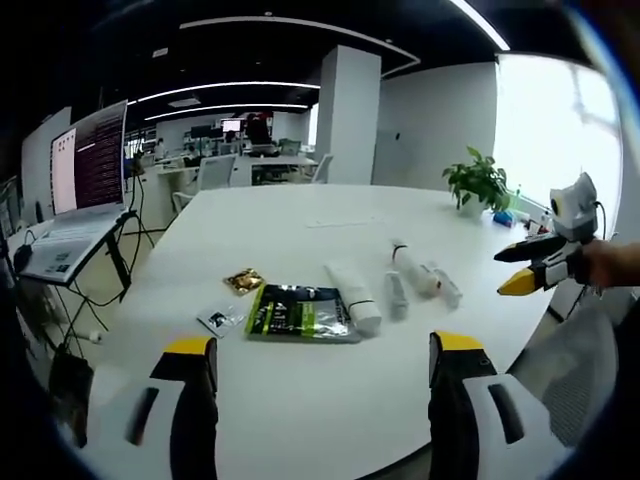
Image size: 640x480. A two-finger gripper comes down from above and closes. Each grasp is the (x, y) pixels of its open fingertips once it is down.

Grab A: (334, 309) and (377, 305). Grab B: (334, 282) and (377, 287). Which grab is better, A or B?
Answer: A

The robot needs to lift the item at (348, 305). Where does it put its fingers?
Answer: [[329, 297], [371, 291]]

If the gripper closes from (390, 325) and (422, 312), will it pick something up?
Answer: No

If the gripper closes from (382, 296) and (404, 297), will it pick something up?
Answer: Yes

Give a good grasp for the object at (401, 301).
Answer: [[375, 306], [411, 297]]

